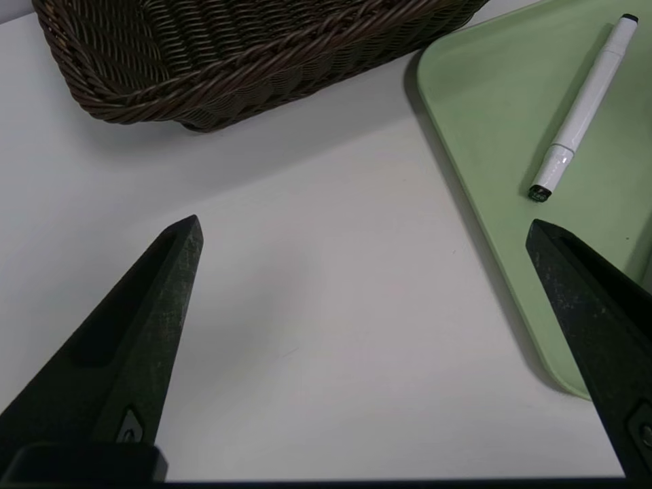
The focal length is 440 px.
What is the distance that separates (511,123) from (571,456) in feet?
0.727

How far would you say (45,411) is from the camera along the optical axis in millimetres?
66

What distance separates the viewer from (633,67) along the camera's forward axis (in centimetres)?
31.3

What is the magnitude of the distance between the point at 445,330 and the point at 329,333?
0.076m

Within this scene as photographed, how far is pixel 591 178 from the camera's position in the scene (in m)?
0.296

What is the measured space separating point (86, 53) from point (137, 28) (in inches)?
4.08

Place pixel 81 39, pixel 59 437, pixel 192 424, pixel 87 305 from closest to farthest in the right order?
pixel 59 437 < pixel 81 39 < pixel 192 424 < pixel 87 305

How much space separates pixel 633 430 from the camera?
3.14 inches

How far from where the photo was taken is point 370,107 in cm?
32.6

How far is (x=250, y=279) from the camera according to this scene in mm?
304

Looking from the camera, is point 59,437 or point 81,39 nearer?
point 59,437

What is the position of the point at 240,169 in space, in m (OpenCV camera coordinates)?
(-0.063, -0.055, 0.324)

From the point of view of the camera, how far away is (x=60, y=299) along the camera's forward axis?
313 millimetres

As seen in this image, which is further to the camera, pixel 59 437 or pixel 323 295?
pixel 323 295

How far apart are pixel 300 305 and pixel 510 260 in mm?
143

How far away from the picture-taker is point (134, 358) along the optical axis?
78mm

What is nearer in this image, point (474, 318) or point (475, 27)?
point (474, 318)

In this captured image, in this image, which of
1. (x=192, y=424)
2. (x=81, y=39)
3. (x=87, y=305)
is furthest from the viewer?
(x=87, y=305)

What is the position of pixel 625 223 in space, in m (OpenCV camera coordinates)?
(0.199, -0.014, 0.287)

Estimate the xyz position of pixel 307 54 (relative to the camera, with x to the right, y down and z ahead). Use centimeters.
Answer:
(-1.0, -10.1, 23.3)

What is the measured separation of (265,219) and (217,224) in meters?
0.035

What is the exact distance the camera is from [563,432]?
0.263 m

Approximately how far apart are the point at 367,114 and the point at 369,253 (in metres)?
0.106
